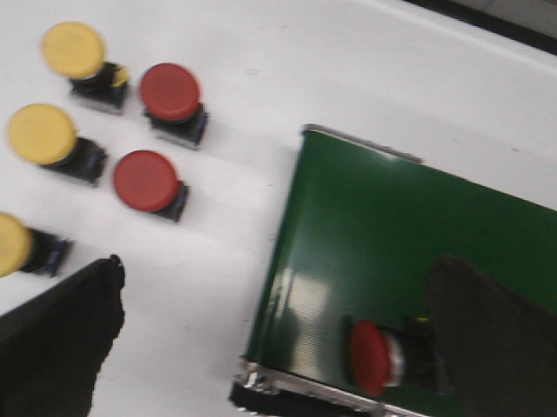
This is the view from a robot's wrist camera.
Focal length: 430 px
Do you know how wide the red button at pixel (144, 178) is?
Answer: 3.5 cm
